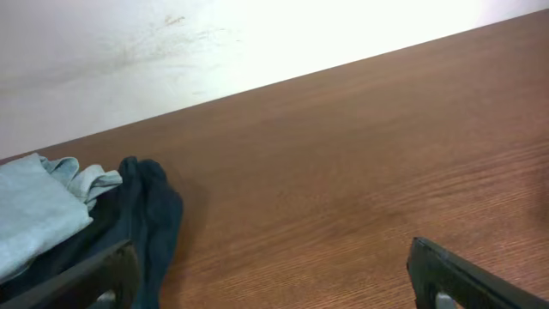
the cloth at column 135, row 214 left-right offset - Left: 15 cm.
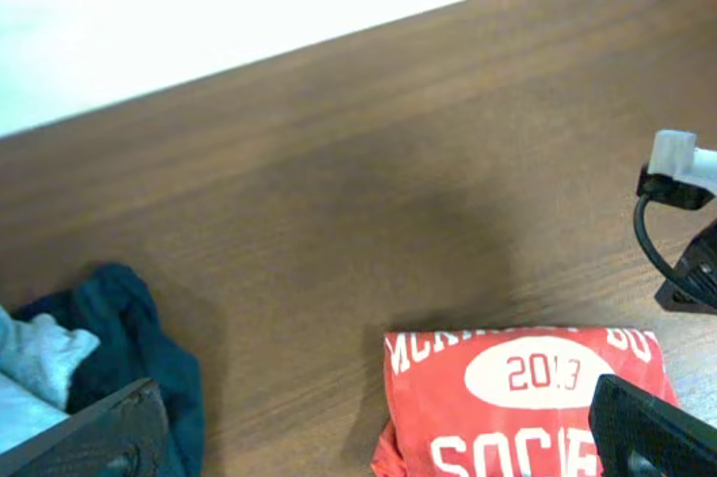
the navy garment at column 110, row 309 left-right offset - Left: 25 cm.
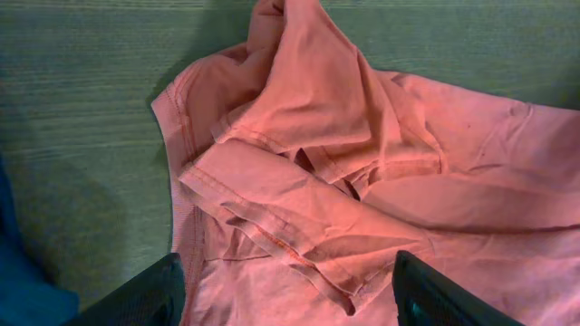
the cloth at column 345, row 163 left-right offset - Right: 4 cm.
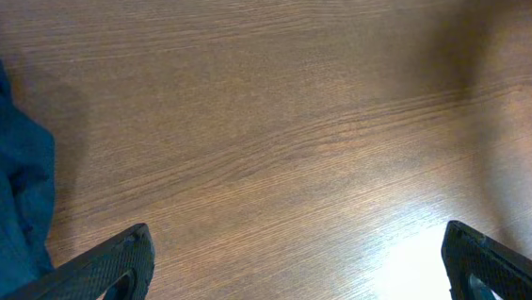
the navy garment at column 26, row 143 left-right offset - Left: 24 cm.
